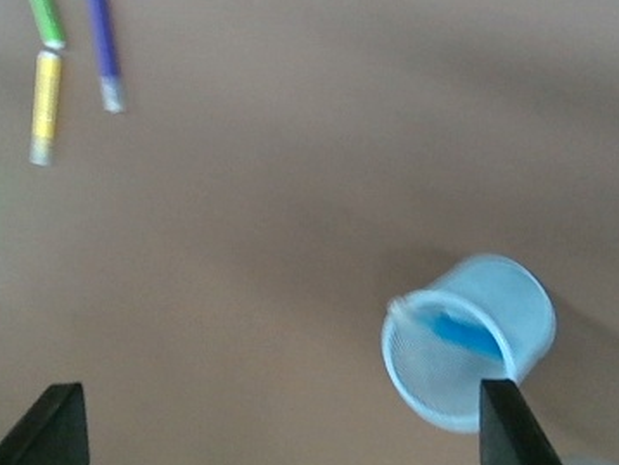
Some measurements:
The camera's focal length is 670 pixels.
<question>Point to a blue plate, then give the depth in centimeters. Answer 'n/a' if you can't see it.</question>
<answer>n/a</answer>
<question>Give the pixel coordinates of a blue marker. Answer 'n/a' if you can't see it.</question>
<answer>(462, 336)</answer>
